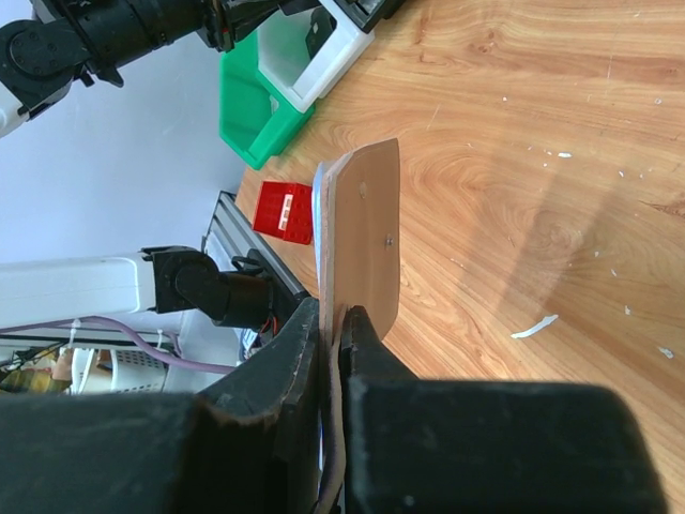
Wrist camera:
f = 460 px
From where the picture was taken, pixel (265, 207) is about 22.0 in away.
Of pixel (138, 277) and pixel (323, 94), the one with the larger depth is pixel (323, 94).
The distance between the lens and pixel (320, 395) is 4.4 in.
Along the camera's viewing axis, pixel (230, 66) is 25.3 in out.
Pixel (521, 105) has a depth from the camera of 12.1 in.
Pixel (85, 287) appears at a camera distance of 17.0 in.
